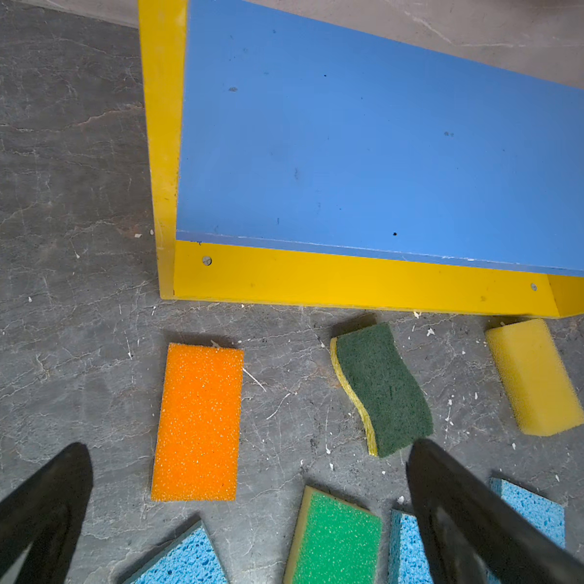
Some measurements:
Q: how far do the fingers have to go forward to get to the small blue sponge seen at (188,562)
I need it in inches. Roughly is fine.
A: 3 in
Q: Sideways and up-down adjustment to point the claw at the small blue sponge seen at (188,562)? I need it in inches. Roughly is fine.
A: left: 2 in; down: 8 in
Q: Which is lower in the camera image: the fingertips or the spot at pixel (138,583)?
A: the spot at pixel (138,583)
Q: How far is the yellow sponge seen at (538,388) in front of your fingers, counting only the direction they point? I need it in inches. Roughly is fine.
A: 8 in
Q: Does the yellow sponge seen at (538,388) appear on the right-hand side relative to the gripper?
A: yep
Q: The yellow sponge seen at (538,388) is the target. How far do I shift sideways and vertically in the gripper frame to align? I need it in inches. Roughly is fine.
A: right: 13 in; down: 7 in
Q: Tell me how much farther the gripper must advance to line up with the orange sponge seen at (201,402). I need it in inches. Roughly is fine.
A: 6 in
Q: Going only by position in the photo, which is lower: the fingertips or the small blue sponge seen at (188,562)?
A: the small blue sponge seen at (188,562)
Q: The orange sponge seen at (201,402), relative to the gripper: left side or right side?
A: left
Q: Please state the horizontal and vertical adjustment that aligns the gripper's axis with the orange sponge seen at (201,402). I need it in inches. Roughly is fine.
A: left: 2 in; down: 5 in
